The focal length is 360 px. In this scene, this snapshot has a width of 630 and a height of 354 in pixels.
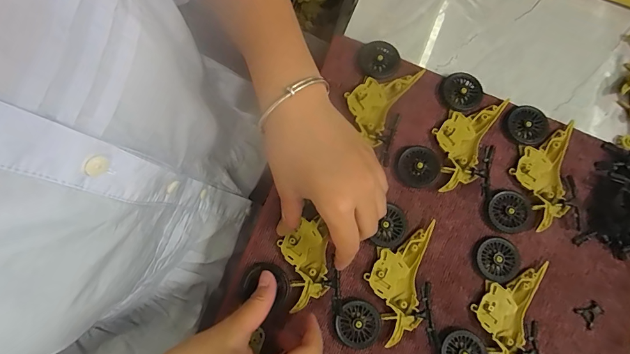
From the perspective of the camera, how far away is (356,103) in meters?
0.329

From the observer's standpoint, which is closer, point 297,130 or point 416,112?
point 297,130

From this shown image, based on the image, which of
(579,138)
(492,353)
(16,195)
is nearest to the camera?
(16,195)

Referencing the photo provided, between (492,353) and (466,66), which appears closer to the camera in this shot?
(492,353)

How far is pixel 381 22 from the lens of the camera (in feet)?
1.190

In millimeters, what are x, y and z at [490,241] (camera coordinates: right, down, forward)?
(153, 56, 316)

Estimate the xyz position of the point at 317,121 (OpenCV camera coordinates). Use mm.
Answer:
(1, -37, 241)

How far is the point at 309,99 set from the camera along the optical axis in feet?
0.797

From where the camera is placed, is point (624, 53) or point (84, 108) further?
point (624, 53)

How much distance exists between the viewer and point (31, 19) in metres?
0.148

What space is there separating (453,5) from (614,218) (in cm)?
24.5

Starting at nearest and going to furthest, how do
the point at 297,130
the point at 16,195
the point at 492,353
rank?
the point at 16,195 < the point at 297,130 < the point at 492,353

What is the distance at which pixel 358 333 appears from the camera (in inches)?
11.57

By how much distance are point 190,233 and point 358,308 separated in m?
0.164

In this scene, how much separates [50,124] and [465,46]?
34.8cm

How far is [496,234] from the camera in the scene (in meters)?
0.317

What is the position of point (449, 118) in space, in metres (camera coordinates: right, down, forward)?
(0.123, -0.053, 0.332)

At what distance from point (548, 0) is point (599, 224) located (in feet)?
0.756

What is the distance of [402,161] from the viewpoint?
322 mm

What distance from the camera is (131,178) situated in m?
0.200

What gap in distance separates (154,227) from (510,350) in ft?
0.968

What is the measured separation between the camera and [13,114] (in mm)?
147

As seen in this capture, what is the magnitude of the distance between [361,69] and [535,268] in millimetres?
231
